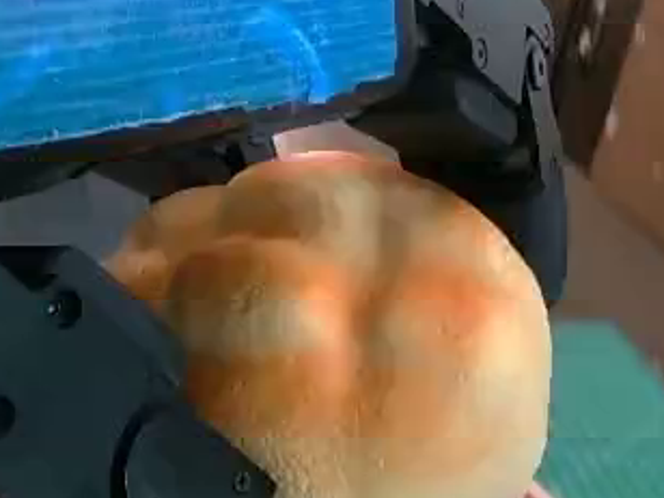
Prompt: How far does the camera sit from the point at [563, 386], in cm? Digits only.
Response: 47.9

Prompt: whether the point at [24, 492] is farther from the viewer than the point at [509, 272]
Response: No

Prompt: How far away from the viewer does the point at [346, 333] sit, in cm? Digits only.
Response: 11.8

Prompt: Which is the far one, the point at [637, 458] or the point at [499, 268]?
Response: point at [637, 458]

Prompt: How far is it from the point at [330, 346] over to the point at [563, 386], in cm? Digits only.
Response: 39.3

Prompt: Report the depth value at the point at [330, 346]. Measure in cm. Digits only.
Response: 11.6

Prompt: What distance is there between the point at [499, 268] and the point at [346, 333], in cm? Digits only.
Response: 2.6

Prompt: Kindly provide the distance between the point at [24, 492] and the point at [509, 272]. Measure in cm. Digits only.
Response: 7.4

